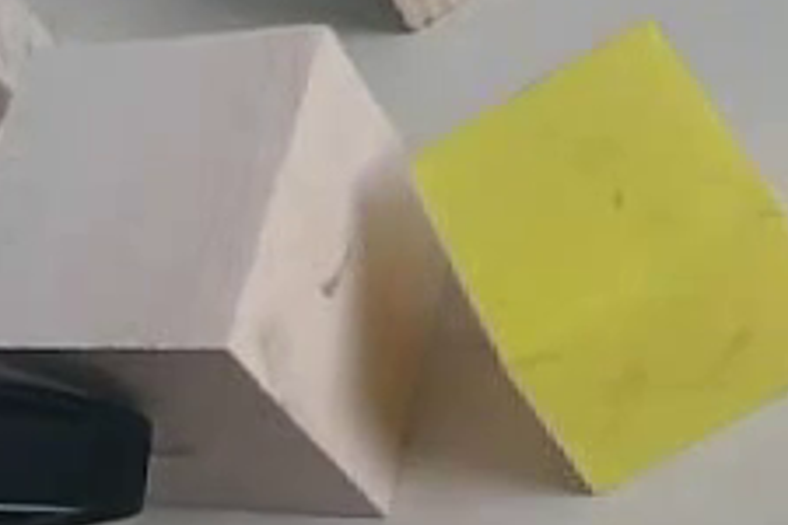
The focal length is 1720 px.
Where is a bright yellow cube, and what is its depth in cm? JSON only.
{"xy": [621, 246], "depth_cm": 33.4}
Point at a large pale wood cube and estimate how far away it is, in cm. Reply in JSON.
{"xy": [194, 232], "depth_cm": 35.3}
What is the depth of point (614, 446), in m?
0.365
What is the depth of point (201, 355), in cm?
34.2
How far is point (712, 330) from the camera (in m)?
0.345
